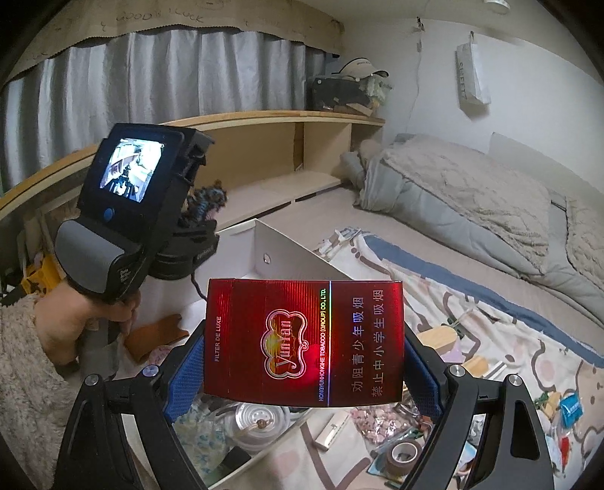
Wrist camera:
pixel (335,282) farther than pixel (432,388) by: 4 cm
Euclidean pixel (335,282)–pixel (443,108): 117 cm
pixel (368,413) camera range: 24 cm
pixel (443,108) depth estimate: 77 cm
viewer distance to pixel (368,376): 9 cm
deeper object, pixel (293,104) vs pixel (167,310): pixel (293,104)
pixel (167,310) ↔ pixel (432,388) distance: 37 cm
